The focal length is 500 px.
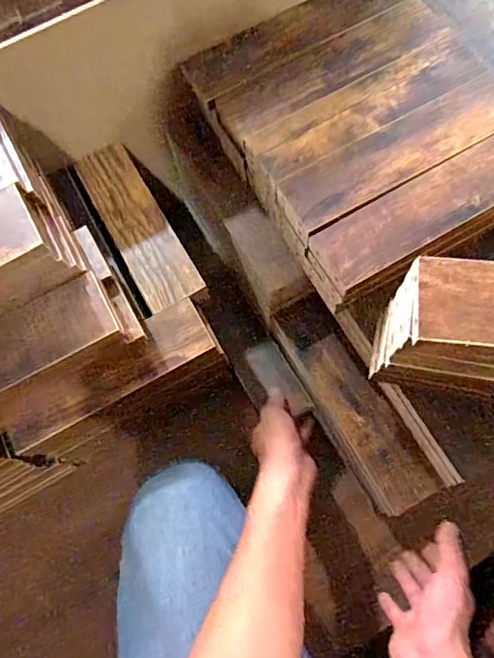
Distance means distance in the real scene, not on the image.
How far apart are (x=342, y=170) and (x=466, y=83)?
15.9 centimetres

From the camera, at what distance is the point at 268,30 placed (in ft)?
1.751

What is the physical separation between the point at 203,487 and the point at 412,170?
0.366m

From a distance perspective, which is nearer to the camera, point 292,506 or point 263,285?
point 292,506

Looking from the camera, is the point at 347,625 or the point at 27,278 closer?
the point at 27,278

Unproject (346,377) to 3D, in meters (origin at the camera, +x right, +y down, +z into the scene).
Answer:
(0.109, 0.053, 0.555)

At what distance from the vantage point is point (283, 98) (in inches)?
20.14

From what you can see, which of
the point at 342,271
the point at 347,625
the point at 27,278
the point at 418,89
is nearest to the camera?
the point at 27,278

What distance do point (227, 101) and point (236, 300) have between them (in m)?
0.235

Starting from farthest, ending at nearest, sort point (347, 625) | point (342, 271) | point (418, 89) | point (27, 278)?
point (347, 625)
point (418, 89)
point (342, 271)
point (27, 278)

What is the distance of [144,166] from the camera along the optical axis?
62.1cm

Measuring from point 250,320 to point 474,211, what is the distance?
11.36 inches

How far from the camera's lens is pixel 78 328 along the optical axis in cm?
42.5

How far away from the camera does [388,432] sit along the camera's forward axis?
53.3cm

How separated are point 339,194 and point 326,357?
18.2 centimetres

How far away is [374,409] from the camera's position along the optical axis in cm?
54.2

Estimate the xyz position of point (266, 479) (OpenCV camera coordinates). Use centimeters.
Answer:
(1.9, 14.7, 49.0)

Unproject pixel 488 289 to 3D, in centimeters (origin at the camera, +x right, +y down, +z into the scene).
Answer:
(16.2, -2.7, 33.8)

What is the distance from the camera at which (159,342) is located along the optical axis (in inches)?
19.84

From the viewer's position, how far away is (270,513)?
453 millimetres

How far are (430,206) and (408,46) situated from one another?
188 millimetres

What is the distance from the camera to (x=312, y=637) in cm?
59.6
